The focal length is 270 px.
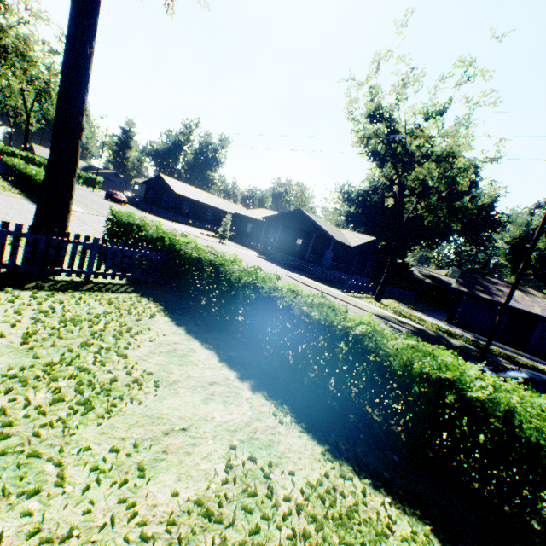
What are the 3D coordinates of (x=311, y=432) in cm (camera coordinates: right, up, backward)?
(64, -264, -454)

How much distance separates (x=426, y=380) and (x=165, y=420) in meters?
4.07

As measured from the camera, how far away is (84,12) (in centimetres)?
624

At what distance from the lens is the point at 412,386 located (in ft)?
14.9

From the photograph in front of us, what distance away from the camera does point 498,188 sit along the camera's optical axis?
50.0 metres

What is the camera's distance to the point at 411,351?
479cm

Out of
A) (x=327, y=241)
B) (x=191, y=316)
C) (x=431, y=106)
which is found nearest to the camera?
(x=191, y=316)

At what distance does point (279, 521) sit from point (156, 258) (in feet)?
26.5

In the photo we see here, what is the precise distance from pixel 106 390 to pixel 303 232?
35.1 m

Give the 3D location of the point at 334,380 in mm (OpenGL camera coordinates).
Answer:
(1230, -2129, -5430)

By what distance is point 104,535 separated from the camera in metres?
2.35

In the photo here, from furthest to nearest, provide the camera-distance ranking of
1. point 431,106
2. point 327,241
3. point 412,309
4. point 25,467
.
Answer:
point 327,241 → point 412,309 → point 431,106 → point 25,467

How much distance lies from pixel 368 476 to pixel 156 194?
52.2m

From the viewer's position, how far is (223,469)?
131 inches

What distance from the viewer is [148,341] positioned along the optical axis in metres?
5.64

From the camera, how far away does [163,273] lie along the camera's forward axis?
9438 mm

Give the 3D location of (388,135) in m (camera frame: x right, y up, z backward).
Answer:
(9.66, 11.51, -22.81)

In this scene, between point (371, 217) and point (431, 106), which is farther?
point (371, 217)

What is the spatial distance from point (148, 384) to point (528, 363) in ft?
76.5

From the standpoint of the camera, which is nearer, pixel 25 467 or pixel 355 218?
pixel 25 467

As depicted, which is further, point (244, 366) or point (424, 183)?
point (424, 183)

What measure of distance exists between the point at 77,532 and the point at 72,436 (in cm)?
114

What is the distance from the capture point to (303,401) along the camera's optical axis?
523cm
